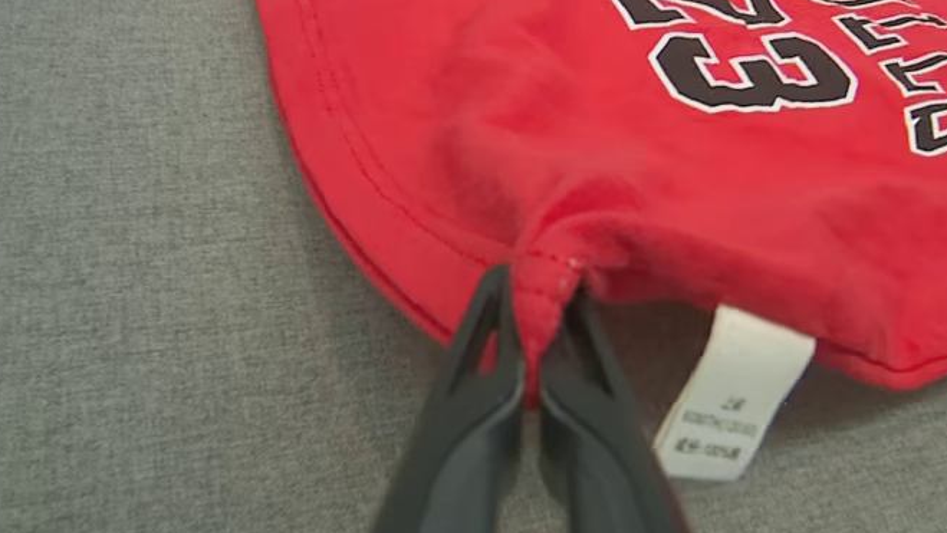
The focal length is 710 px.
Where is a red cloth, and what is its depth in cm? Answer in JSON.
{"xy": [825, 141], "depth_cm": 22.7}
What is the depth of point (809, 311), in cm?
15.7
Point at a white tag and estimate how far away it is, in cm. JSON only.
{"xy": [755, 359], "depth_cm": 15.2}
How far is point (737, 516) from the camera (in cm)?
16.0
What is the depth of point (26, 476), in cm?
13.3
